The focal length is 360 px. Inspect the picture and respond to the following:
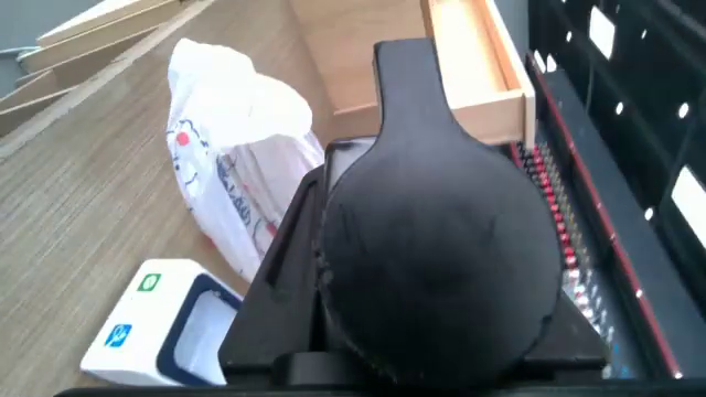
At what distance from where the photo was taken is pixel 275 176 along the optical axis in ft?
1.713

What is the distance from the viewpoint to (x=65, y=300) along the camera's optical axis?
26.2cm

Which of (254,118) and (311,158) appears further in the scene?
(311,158)

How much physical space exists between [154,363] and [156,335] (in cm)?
1.9

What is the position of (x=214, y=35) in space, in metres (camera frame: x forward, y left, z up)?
(0.466, 0.179, 0.211)

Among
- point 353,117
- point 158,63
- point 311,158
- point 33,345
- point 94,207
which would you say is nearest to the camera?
point 33,345

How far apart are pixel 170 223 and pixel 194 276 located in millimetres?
86

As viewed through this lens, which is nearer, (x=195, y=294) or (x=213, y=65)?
(x=195, y=294)

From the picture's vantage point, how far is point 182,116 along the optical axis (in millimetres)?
356

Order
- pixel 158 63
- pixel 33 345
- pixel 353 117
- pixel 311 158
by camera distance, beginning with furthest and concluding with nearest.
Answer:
pixel 353 117, pixel 311 158, pixel 158 63, pixel 33 345

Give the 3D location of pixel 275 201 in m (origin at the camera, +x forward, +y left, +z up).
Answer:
(0.537, 0.115, -0.005)

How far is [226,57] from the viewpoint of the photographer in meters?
0.390

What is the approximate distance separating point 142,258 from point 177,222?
53 millimetres

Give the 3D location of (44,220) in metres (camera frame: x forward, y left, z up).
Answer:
(0.255, 0.220, -0.016)

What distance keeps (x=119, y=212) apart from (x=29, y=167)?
7.4 cm

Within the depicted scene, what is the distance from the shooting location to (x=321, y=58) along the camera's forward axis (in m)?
0.770

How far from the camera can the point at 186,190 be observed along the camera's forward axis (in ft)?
1.197

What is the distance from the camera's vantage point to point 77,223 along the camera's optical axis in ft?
0.908

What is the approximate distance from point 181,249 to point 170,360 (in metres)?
0.130

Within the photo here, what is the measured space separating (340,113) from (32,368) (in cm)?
70.4

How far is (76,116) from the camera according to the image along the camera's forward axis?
286mm

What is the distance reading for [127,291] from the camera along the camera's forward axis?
29.6 centimetres
